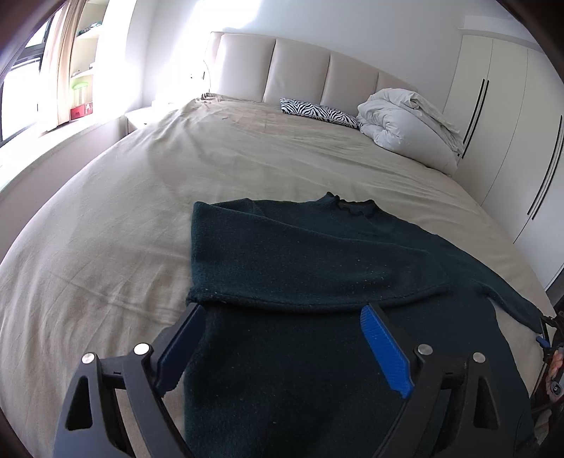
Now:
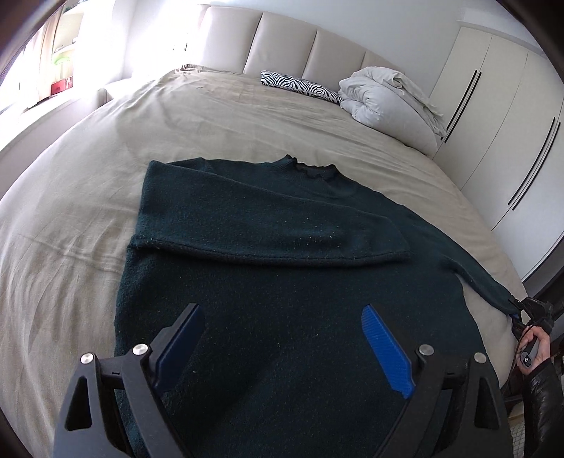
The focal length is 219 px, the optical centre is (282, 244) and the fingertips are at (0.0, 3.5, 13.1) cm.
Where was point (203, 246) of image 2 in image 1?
[270, 298]
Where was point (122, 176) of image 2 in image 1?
[164, 216]
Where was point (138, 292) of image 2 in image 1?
[209, 350]
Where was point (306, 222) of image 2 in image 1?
[358, 264]
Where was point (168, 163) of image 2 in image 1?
[214, 204]
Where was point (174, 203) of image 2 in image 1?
[230, 250]
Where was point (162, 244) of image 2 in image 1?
[229, 298]
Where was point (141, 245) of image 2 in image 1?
[204, 299]
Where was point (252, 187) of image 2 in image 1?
[304, 230]
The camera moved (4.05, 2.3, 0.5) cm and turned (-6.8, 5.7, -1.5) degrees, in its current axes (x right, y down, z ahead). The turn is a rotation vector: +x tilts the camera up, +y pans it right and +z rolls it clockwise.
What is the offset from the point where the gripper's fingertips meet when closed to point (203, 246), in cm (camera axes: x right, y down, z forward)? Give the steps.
Match in image 1: (270, 298)
Lens distortion: small
Without the rotation = (270, 298) rotated by (6.8, -5.7, 1.5) degrees = (247, 271)
Shift in x = 247 − 203 = 44 px
Pixels from centre = 247 − 282 = -35 px
Depth = (focal length × move right − pixels from centre × move ahead) / shift = (219 × 4.05 − (-35) × 0.5) / 44 = (886.95 − (-17.5)) / 44 = 904.45 / 44 = 20.6 cm
Right of the camera ≈ -7.7 cm
Down from the camera ≈ 0.1 cm
From the fingertips = (right, down, depth) − fingertips = (-7.7, 0.1, 20.6) − (0.0, 3.5, 13.1) = (-7.7, -3.4, 7.5) cm
Would the fingertips close on that exact spot? no
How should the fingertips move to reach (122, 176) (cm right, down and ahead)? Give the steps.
Match in image 1: (164, 216)
Lens distortion: too large to triangulate
Depth ≈ 22.5 cm
Right of the camera ≈ -21.5 cm
Down from the camera ≈ -9.3 cm
From the fingertips = (right, down, depth) − fingertips = (-21.5, -9.3, 22.5) − (0.0, 3.5, 13.1) = (-21.5, -12.8, 9.4) cm
Would the fingertips close on that exact spot? no
